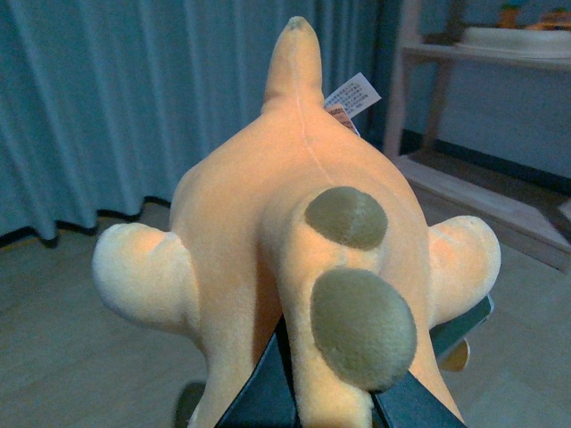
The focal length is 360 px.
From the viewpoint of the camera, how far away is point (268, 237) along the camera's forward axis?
103 millimetres

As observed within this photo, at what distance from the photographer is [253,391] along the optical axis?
0.210 ft

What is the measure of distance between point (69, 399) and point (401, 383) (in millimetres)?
761

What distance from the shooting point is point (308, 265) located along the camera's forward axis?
70mm

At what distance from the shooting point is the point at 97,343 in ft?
2.388

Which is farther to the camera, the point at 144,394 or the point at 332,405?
the point at 144,394

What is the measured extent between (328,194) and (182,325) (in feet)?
0.286

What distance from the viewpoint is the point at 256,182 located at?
136mm

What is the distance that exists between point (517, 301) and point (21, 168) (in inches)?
48.99

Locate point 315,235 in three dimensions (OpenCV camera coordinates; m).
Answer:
(0.006, 0.004, 0.073)

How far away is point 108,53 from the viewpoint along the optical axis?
851 millimetres

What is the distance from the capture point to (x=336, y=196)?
7.5cm

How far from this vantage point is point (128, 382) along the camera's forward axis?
25.86 inches

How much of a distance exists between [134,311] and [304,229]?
95 millimetres

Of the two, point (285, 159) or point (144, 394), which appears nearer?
point (285, 159)

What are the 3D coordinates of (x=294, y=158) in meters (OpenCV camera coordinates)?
(0.004, -0.024, 0.142)

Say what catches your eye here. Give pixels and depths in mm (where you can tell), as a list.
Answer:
- paper tag (352, 97)
- toy (303, 232): 74 mm

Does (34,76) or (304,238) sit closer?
(304,238)
